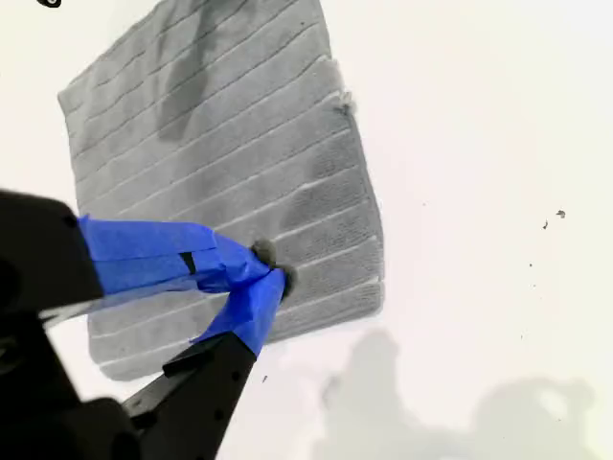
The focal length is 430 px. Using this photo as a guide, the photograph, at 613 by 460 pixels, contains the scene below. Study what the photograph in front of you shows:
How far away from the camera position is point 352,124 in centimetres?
28.3

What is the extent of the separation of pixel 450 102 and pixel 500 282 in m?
0.11

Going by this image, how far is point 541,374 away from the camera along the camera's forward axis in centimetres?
21.4

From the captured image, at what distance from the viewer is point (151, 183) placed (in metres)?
0.37

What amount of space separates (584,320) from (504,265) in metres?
0.04

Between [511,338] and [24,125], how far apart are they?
0.55 meters

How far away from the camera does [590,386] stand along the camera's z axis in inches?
8.00

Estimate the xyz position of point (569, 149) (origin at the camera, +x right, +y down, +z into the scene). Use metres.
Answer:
(0.130, -0.040, 0.218)

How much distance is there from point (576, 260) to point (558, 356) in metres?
0.05

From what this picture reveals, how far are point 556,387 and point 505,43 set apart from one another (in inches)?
7.16

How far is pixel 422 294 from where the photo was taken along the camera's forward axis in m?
0.25

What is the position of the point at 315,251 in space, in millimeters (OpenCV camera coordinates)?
(4, 14, 284)

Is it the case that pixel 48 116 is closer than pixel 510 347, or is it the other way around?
pixel 510 347

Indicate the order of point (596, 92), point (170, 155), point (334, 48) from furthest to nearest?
point (170, 155) → point (334, 48) → point (596, 92)

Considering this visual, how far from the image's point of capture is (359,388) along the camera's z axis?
0.26 m

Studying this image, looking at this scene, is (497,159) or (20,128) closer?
(497,159)

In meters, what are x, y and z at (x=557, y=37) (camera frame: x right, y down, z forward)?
(0.129, -0.100, 0.226)

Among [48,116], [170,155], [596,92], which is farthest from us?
[48,116]

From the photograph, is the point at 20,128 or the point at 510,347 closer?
the point at 510,347

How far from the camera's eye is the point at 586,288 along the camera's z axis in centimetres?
20.8

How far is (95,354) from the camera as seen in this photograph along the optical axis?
0.36 metres

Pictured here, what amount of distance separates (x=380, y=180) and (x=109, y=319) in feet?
0.81

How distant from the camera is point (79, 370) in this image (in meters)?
0.36
